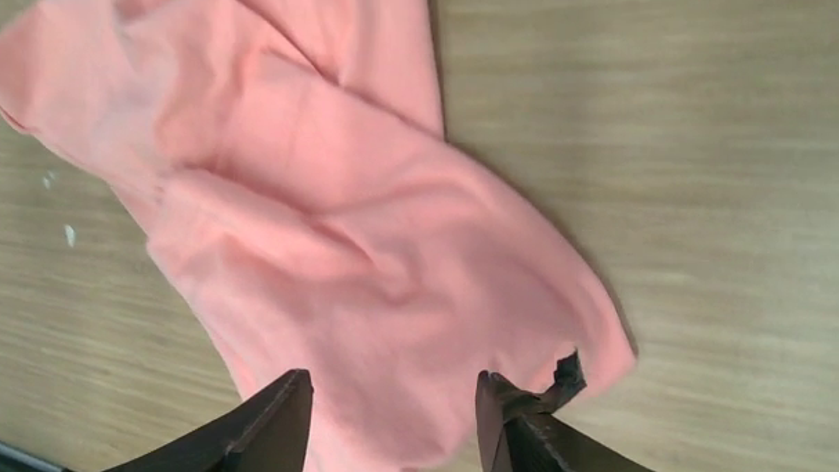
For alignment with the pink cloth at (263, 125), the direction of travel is left.
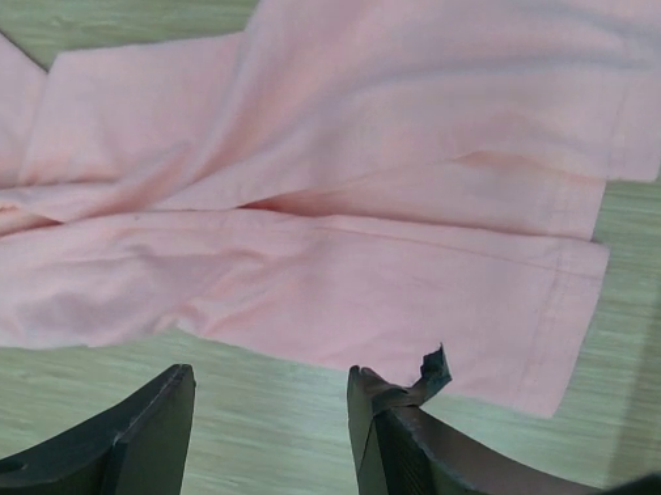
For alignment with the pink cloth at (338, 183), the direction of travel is right.
